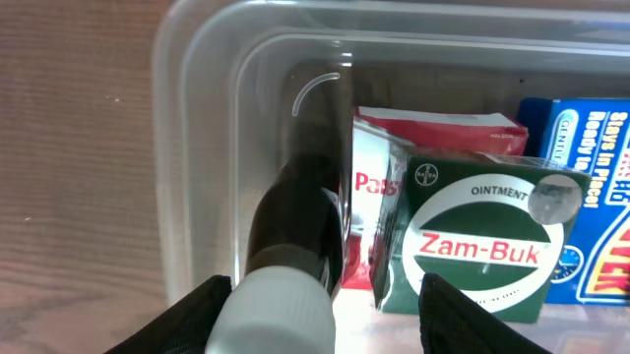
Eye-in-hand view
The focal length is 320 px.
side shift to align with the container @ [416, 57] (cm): right 4.9
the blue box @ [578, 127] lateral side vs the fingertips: right
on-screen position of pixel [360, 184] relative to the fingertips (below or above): above
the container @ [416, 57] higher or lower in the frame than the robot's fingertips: higher
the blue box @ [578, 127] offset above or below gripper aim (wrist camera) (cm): up 3.3
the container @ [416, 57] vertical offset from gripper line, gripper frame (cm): up 5.7
